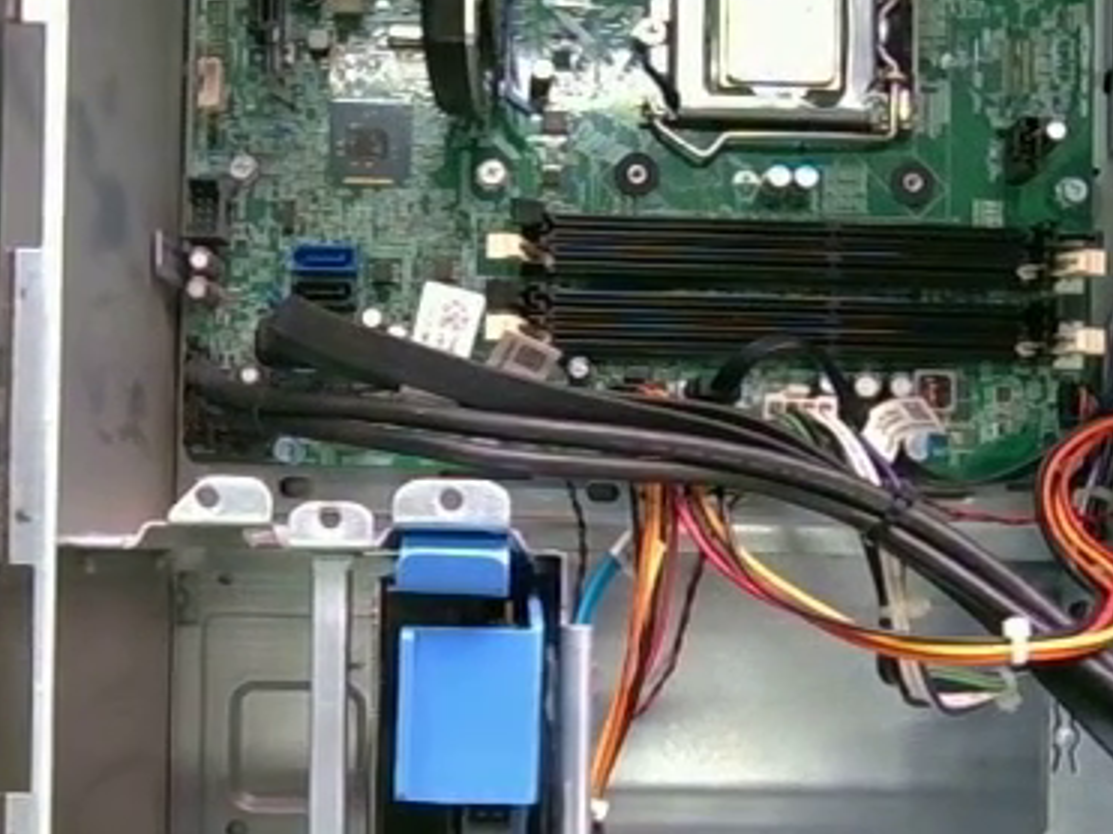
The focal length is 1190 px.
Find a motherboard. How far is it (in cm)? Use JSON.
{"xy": [577, 94], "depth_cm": 31.8}
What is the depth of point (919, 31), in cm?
32.0
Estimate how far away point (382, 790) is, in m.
0.180
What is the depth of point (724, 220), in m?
0.314
